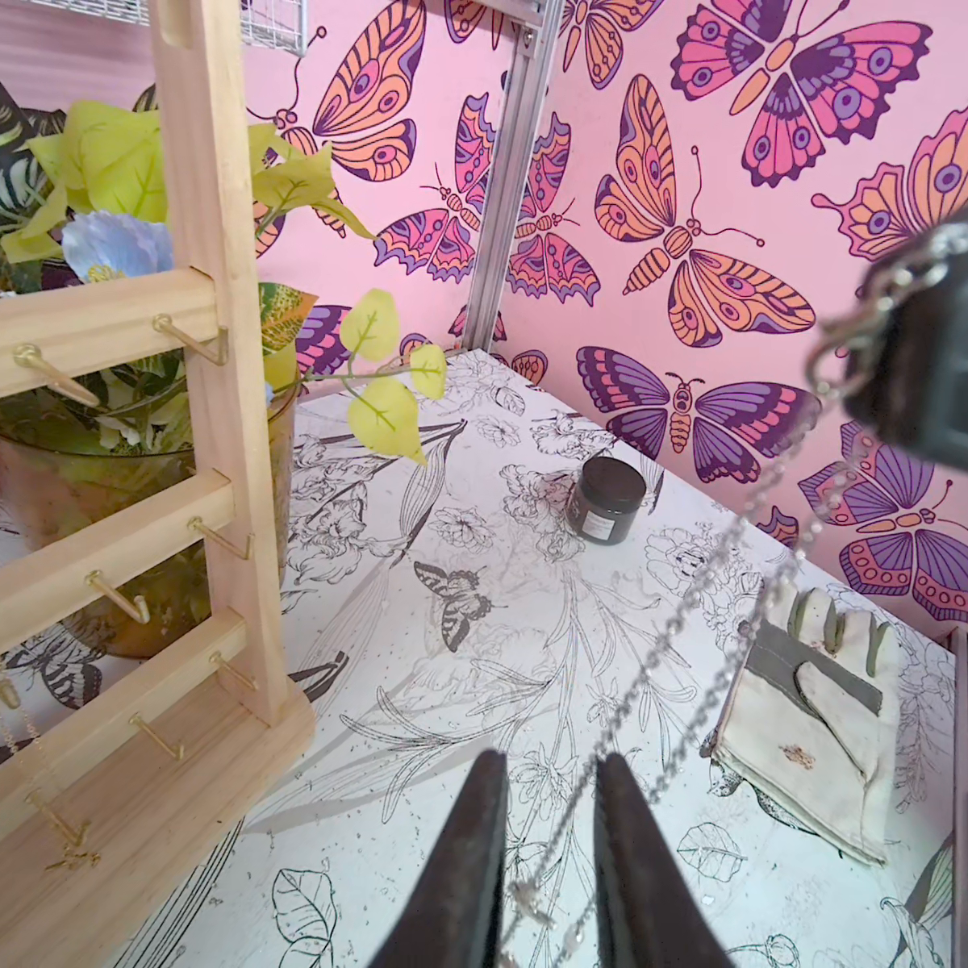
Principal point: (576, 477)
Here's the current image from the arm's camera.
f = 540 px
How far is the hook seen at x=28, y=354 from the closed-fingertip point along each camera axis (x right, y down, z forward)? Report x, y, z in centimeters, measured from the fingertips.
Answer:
[-15.2, -8.3, 6.2]
